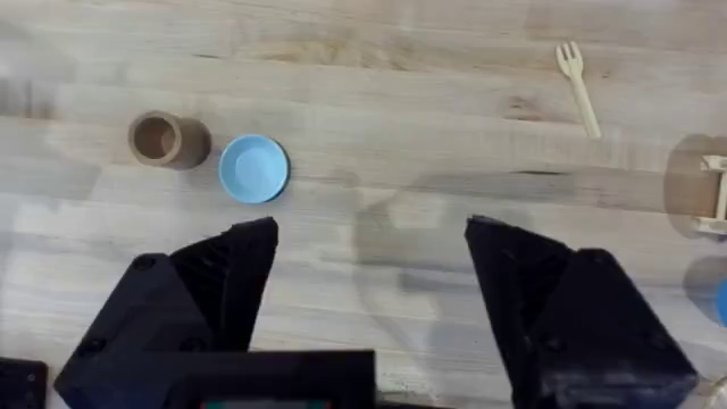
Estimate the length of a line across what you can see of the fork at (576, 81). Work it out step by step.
Actual span ≈ 11.3 cm
Edge pixels: (564, 43), (596, 138)
Apparent span = √((596 − 564)² + (138 − 43)²) = 100 px
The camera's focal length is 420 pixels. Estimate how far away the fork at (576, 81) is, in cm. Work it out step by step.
Distance from the camera = focal length × actual span / apparent span = 420 × 11.3 / 100 = 47.5 cm
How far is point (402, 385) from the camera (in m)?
0.48
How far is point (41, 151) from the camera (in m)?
0.49
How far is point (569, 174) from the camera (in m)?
0.47
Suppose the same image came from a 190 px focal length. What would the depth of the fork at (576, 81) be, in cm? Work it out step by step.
Distance from the camera = focal length × actual span / apparent span = 190 × 11.3 / 100 = 21.5 cm
